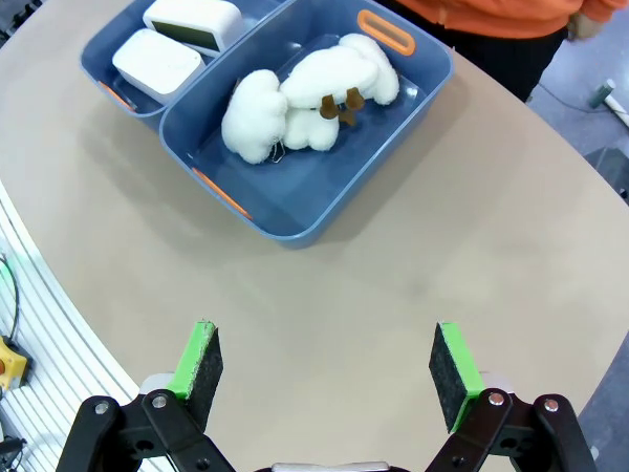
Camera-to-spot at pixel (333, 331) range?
39.6 cm
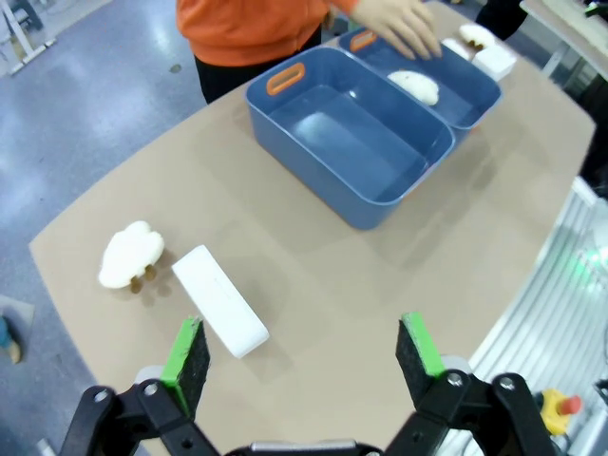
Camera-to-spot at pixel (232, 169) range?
52.3 cm
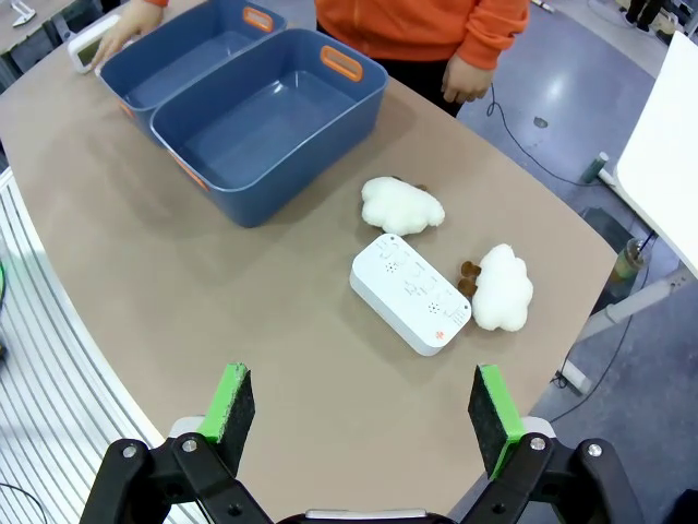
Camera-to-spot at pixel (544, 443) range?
9.0 cm
